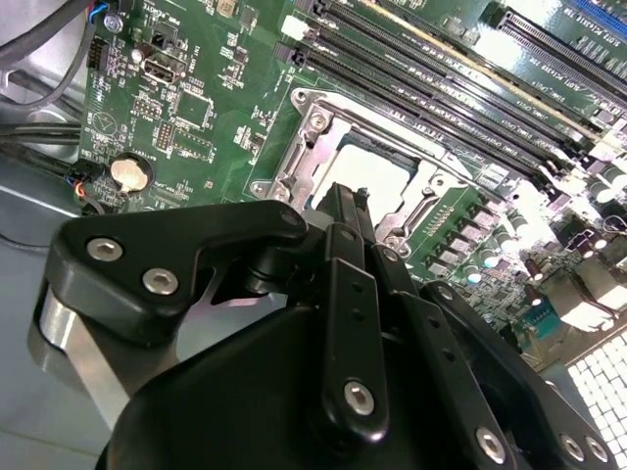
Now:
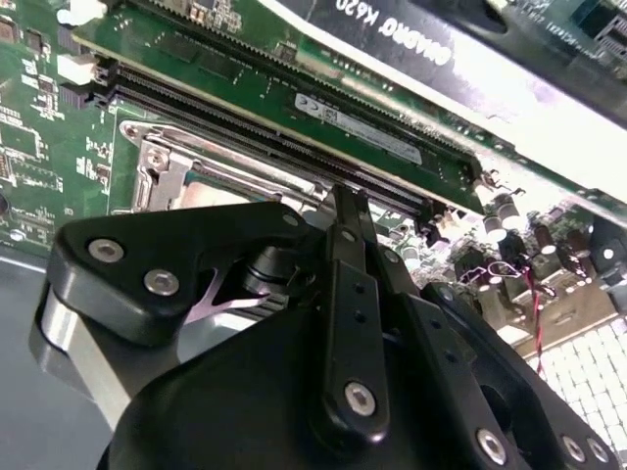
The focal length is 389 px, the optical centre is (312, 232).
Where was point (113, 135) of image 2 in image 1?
[280, 103]
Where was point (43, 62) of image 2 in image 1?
[245, 34]
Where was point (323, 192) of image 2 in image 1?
[453, 158]
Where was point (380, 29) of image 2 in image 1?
out of view
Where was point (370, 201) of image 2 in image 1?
[496, 163]
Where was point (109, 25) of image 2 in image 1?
out of view
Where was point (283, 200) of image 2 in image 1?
[421, 163]
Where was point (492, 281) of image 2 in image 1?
[597, 246]
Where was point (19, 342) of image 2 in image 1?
hidden
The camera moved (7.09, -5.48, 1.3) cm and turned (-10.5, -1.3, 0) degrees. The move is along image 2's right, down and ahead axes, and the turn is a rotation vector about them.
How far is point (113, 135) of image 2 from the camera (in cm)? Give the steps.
In image 1: (280, 103)
Lens distortion: small
Without the rotation = (280, 103) rotated by (10.5, 1.3, 0) degrees = (287, 18)
Disparity in x = 287 - 113 = 174 px
Pixels from centre = 287 - 312 = -25 px
Depth = (focal length · move right - pixels from centre · move ahead) / disparity = (389 · 7.09 - (-25) · 1.3) / 174 = (2758.01 - (-32.5)) / 174 = 2790.51 / 174 = 16.0 cm
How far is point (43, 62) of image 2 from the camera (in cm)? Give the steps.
In image 1: (245, 34)
Lens distortion: small
Without the rotation = (245, 34) rotated by (10.5, 1.3, 0) degrees = (246, -65)
Disparity in x = 246 - 43 = 203 px
Pixels from centre = 246 - 312 = -66 px
Depth = (focal length · move right - pixels from centre · move ahead) / disparity = (389 · 7.09 - (-66) · 1.3) / 203 = (2758.01 - (-85.8)) / 203 = 2843.81 / 203 = 14.0 cm
